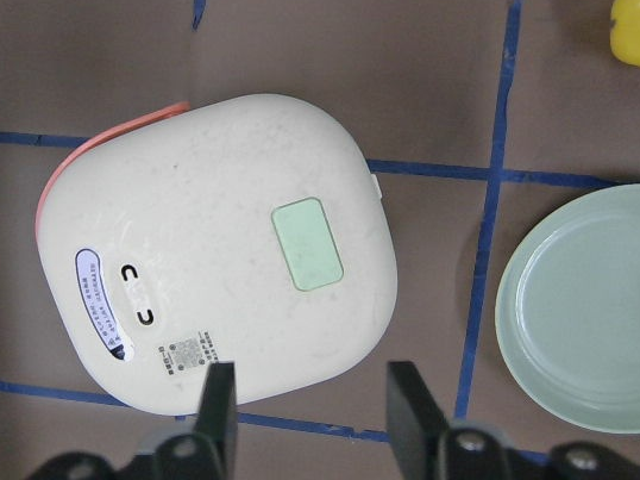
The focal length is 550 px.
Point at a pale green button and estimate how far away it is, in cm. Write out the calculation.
Location: (302, 226)
Opposite edges: (293, 202), (321, 286)
Span in pixels = √((321 − 293)² + (286 − 202)²) = 89 px
Real span ≈ 4.5 cm
Distance = focal length × real span / span in pixels = 550 × 4.5 / 89 = 27.8 cm
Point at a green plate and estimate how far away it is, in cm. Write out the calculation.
Location: (571, 300)
Opposite edges: (571, 203), (571, 422)
Span in pixels = 422 − 203 = 219 px
Real span ≈ 18.0 cm
Distance = focal length × real span / span in pixels = 550 × 18.0 / 219 = 45.2 cm
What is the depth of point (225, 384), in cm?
14.3
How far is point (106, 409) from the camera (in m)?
0.514
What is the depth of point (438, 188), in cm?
44.4
